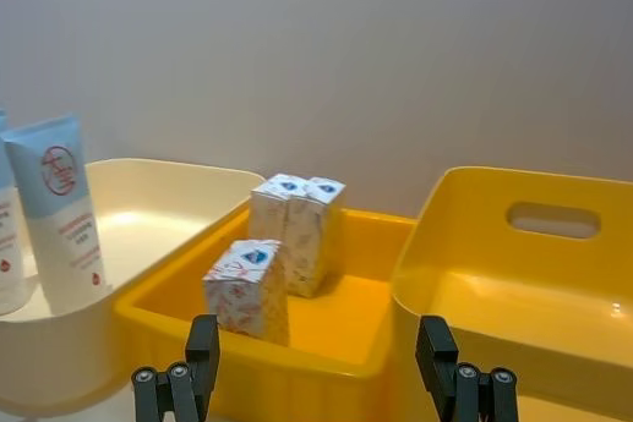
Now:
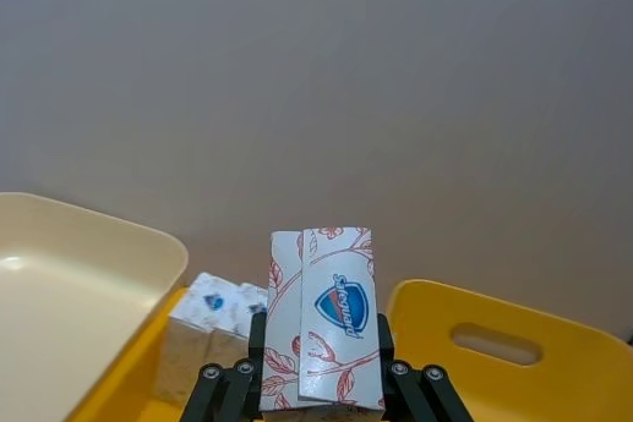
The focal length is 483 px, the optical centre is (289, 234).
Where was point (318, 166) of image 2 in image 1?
[368, 79]
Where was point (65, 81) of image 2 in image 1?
[165, 54]
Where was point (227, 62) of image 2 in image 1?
[287, 7]
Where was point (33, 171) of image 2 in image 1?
[141, 139]
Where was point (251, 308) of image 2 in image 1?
[320, 187]
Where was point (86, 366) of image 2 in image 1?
hidden
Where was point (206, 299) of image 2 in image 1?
[282, 184]
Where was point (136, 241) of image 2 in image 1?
[223, 183]
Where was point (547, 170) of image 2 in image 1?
[564, 34]
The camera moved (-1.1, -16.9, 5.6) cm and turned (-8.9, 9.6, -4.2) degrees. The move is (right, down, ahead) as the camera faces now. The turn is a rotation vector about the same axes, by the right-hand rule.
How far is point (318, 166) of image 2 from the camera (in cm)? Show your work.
Match in image 1: (368, 79)
Lens distortion: small
Without the rotation = (368, 79) rotated by (8.9, -9.6, 4.2) degrees = (303, -2)
Disparity in y = -2 - 166 = -168 px
Pixels from centre = -2 - 234 = -236 px
Depth = (focal length * move down - pixels from centre * move ahead) / disparity = (483 * (-16.9) - (-236) * 5.6) / (-168) = (-8162.7 - (-1321.6)) / (-168) = -6841.1 / (-168) = 40.7 cm
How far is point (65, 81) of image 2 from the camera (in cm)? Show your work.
Match in image 1: (165, 54)
Lens distortion: small
Without the rotation = (165, 54) rotated by (8.9, -9.6, 4.2) degrees = (79, -65)
Disparity in y = -65 - 81 = -146 px
Pixels from centre = -65 - 234 = -299 px
Depth = (focal length * move down - pixels from centre * move ahead) / disparity = (483 * (-16.9) - (-299) * 5.6) / (-146) = (-8162.7 - (-1674.4)) / (-146) = -6488.3 / (-146) = 44.4 cm
